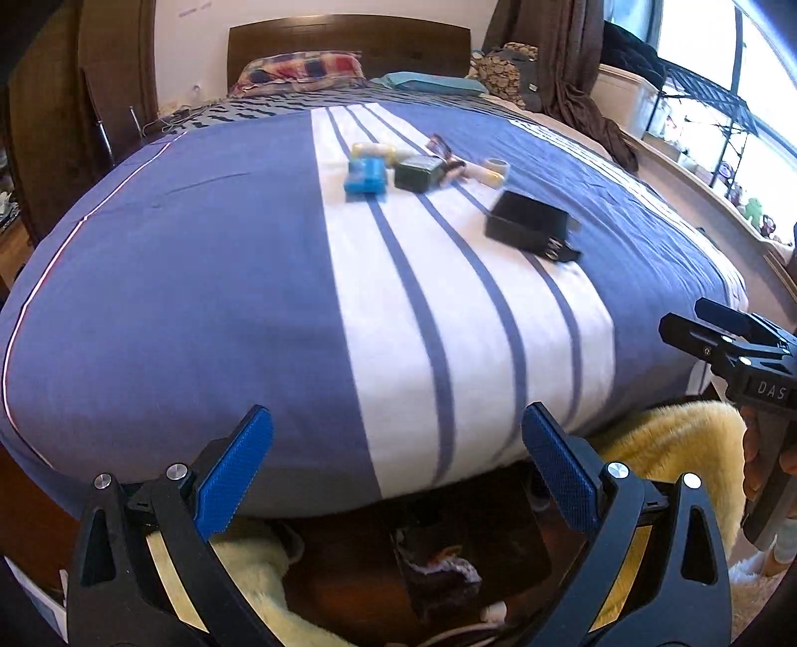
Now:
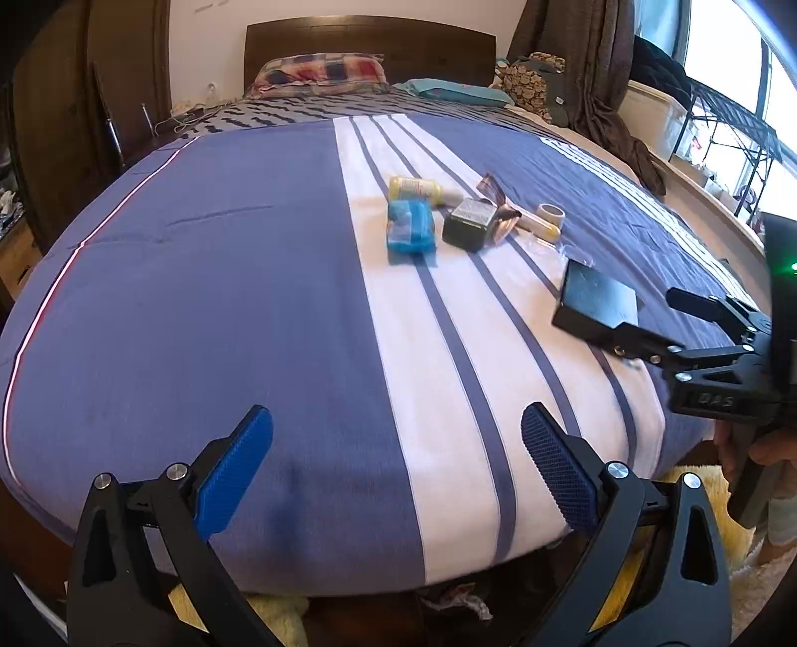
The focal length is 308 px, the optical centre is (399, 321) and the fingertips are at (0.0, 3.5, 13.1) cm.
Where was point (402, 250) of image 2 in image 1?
[355, 189]
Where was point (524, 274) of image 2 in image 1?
[464, 206]
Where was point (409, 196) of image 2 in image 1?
[368, 156]
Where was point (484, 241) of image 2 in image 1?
[429, 184]
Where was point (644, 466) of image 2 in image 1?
[597, 369]
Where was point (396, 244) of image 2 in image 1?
[350, 185]
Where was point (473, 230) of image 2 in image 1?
[419, 174]
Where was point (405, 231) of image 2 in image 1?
[359, 176]
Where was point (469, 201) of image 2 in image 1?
[418, 156]
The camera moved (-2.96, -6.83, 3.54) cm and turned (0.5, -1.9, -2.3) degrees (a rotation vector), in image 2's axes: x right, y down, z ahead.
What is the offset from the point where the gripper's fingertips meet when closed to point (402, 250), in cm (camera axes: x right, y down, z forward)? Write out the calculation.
Same point in image 1: (355, 189)
Lens distortion: too large to triangulate
Depth by eye ≈ 24.8 cm
Right of the camera ≈ 0.2 cm
Down from the camera ≈ -5.9 cm
Offset = (right, down, depth) - fingertips = (0.2, -5.9, 24.8) - (0.0, 3.5, 13.1) = (0.2, -9.4, 11.7) cm
Between the fingers? no
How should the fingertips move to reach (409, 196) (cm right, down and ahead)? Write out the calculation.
Same point in image 1: (368, 156)
Lens distortion: too large to triangulate
Depth by eye ≈ 30.8 cm
Right of the camera ≈ 1.0 cm
Down from the camera ≈ -13.3 cm
Offset = (right, down, depth) - fingertips = (1.0, -13.3, 30.8) - (0.0, 3.5, 13.1) = (1.0, -16.8, 17.7) cm
Between the fingers? no
